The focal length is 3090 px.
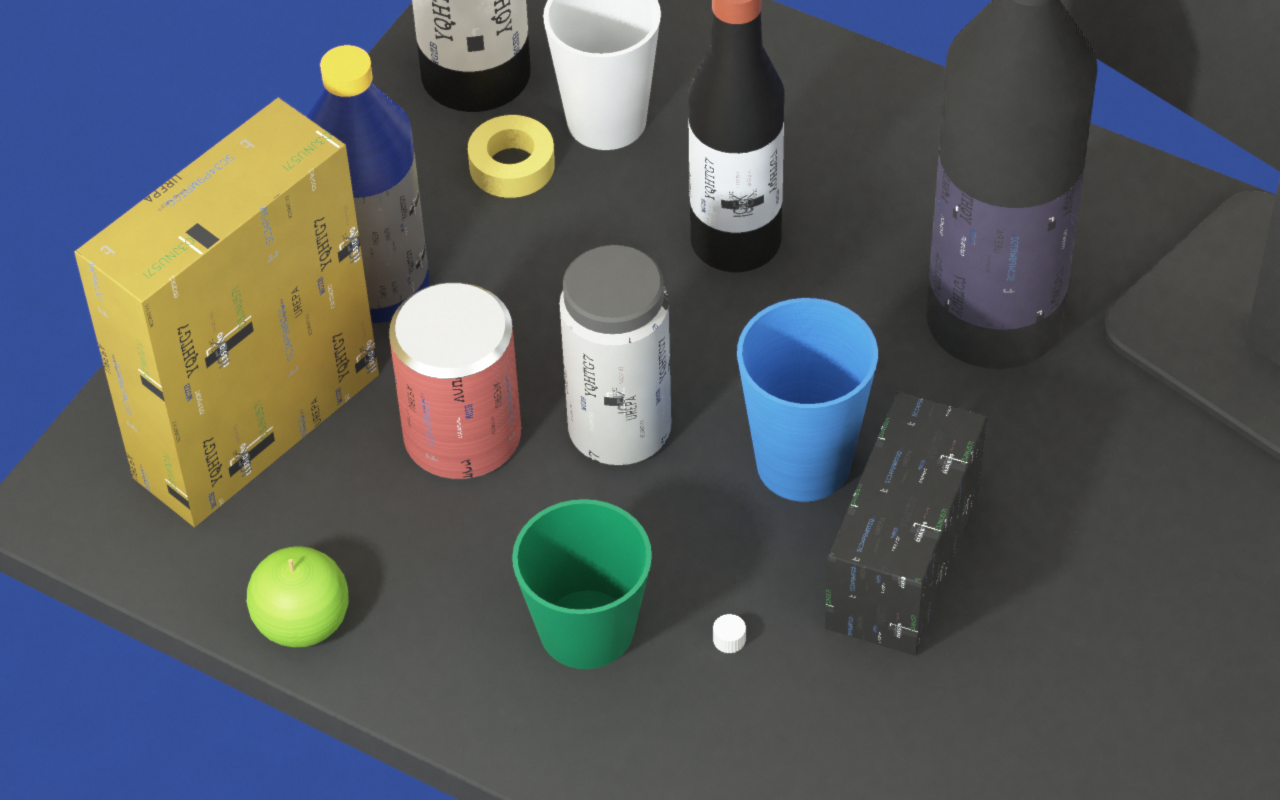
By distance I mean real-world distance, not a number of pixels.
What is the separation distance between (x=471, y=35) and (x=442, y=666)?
17.89 inches

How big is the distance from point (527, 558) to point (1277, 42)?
532 mm

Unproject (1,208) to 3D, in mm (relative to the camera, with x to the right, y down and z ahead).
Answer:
(-672, -201, 3250)

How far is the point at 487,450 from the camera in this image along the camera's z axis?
1.899m

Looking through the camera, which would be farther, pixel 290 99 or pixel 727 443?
pixel 290 99

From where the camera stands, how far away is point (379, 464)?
192.8 centimetres

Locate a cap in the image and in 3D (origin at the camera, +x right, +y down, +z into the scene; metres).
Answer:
(729, 633), at (0.053, 0.138, 1.830)

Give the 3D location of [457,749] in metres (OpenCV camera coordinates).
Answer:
(-0.106, 0.204, 1.801)

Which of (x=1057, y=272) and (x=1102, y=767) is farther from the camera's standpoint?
(x=1057, y=272)

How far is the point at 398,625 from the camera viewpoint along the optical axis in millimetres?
1854

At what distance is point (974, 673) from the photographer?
1.825 metres

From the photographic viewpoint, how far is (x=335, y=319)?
74.59 inches

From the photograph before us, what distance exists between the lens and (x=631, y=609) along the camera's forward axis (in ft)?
5.871

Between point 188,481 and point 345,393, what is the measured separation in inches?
5.21

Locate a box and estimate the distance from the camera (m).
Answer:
(232,309), 1.802 m

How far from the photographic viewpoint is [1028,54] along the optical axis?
1.763 m

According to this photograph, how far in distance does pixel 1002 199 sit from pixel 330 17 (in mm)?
1698

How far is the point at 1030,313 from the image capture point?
192.4 centimetres

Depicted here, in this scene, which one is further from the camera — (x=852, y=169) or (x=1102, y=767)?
(x=852, y=169)
